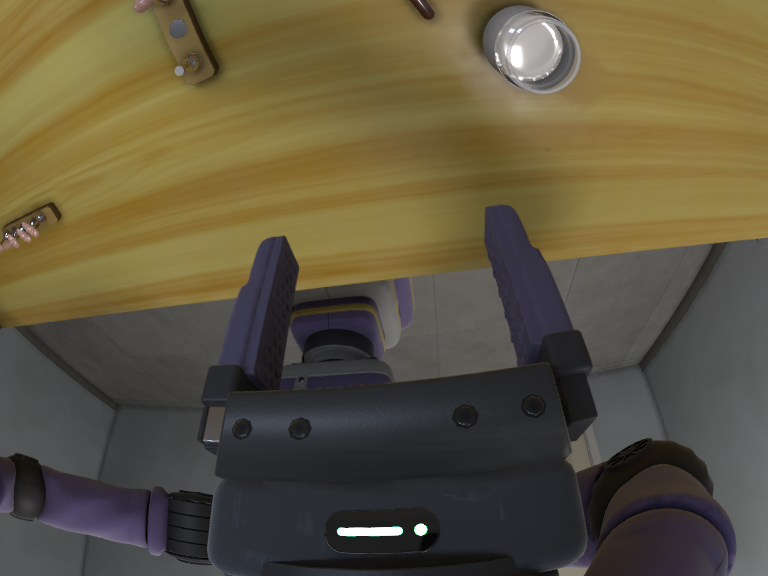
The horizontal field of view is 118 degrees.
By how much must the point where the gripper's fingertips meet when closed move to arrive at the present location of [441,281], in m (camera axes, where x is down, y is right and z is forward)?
(-0.007, 0.221, 1.293)

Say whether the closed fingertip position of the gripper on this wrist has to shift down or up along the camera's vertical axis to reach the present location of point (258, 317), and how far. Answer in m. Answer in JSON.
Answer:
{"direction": "down", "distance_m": 0.026}

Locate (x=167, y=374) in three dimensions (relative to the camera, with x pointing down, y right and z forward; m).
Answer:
(0.538, -1.346, 1.998)

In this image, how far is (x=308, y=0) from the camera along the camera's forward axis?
15.8 centimetres

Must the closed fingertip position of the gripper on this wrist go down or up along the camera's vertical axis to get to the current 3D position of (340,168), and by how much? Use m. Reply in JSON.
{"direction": "up", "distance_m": 0.064}

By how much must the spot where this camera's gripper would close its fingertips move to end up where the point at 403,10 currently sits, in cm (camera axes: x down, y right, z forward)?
(-13.5, 1.0, 3.6)

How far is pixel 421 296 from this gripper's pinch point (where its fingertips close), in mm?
1366

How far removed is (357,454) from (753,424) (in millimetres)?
1964

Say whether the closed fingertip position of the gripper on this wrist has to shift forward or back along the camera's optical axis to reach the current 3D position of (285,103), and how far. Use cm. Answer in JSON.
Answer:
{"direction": "forward", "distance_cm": 7.6}

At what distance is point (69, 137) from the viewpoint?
198 millimetres

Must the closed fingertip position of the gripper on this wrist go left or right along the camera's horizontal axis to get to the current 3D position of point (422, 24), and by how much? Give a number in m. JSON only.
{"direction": "right", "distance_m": 0.021}

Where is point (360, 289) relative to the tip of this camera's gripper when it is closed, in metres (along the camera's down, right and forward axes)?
(0.020, -0.038, 0.455)

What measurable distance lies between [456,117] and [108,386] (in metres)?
3.038

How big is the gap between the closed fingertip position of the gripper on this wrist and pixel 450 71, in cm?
13.4

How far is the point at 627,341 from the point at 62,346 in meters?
3.577

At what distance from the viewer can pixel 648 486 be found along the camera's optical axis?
0.126m

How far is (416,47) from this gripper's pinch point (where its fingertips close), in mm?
133

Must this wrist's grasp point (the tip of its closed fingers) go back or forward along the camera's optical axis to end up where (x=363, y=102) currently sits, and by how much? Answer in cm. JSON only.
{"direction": "forward", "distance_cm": 7.9}

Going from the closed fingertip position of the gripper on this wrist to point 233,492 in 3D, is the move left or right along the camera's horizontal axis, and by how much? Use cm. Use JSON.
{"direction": "left", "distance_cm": 2.9}

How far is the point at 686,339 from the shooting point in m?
1.547
